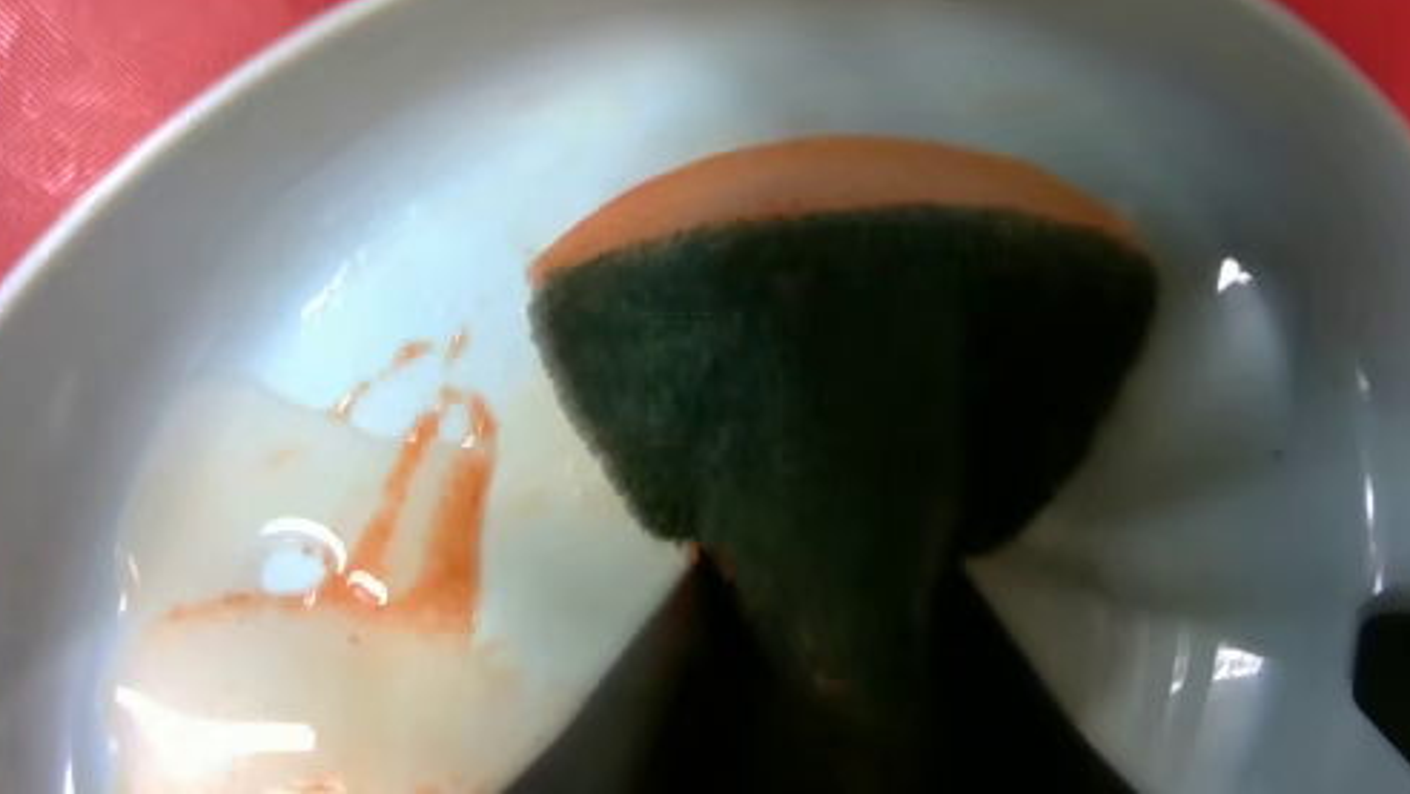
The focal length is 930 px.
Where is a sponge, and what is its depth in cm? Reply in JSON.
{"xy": [843, 316], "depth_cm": 9.6}
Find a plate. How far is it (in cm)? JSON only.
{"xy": [703, 18], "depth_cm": 9.5}
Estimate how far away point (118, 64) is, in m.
0.087
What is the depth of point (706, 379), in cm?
9.4
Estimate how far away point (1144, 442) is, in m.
0.117
